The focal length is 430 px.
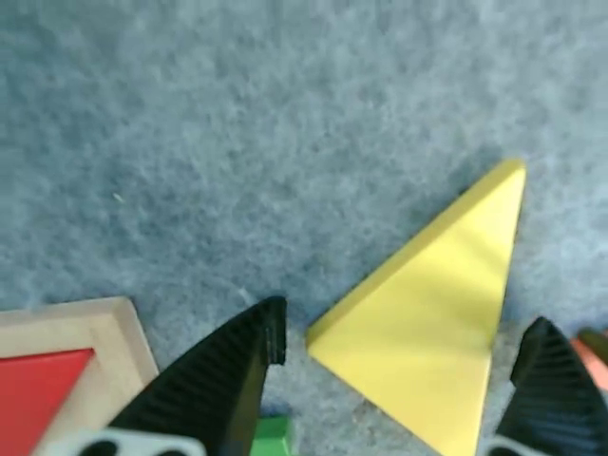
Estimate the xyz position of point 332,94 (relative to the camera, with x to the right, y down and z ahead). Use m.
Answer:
(0.004, -0.030, 0.097)

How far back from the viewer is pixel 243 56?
0.310ft

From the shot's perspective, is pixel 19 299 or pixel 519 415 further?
pixel 19 299

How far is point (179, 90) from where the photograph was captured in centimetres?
9.8

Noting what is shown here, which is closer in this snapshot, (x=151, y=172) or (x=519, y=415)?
(x=519, y=415)

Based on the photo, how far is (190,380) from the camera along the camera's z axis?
3.46 inches

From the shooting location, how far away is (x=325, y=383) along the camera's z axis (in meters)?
0.130

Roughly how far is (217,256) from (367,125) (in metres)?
0.052

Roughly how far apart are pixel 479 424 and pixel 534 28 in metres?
0.106

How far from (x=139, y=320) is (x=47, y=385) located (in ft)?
0.101

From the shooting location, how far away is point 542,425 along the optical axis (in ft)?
0.256

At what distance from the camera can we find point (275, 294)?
118mm

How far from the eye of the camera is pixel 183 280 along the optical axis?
0.385ft

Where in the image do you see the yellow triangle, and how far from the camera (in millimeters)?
[431,323], 113 millimeters

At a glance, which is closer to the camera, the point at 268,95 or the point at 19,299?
the point at 268,95

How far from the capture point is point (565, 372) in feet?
0.296

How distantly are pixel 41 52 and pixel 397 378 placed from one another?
4.72 inches

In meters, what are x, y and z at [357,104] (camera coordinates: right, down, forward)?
(0.010, -0.028, 0.098)
